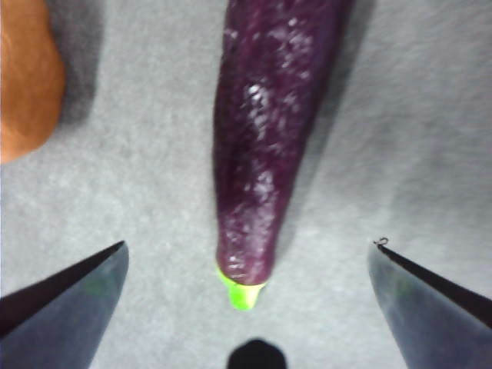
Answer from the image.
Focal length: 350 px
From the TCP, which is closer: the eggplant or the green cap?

The green cap.

